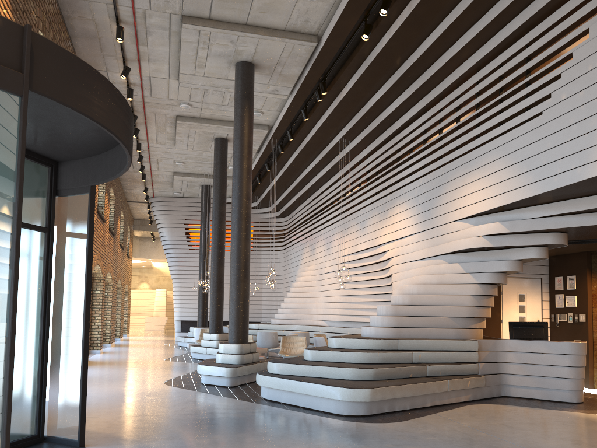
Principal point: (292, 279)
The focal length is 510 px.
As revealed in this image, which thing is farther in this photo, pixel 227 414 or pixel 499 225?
pixel 499 225

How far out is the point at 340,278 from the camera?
12.2 meters

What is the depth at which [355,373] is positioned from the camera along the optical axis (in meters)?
6.99

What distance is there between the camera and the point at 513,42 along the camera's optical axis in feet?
24.3

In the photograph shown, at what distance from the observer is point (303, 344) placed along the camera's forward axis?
11.6 metres

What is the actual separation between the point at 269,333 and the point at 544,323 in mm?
7391

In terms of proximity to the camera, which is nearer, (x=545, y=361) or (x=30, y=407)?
(x=30, y=407)

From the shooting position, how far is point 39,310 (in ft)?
16.1

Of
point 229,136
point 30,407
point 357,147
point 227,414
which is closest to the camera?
point 30,407

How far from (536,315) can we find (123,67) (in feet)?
31.3

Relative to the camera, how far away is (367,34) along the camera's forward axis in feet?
27.1

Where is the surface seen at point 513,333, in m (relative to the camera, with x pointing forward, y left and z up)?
(8.62, -3.70, -0.90)

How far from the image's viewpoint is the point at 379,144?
1195 cm

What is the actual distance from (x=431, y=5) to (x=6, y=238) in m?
7.04

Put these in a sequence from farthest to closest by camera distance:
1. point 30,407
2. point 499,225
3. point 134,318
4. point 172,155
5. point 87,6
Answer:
point 134,318
point 172,155
point 87,6
point 499,225
point 30,407

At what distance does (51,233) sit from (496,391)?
6767 millimetres

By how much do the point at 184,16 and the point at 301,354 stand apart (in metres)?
6.94

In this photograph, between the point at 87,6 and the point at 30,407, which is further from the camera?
the point at 87,6

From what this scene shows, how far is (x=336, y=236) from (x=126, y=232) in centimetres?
1217

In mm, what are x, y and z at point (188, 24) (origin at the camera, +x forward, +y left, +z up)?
(8505, 1729, 4214)

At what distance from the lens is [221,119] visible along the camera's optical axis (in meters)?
13.0

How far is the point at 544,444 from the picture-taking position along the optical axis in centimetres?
515

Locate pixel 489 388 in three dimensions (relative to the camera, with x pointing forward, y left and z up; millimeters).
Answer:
(8030, -3076, -1704)
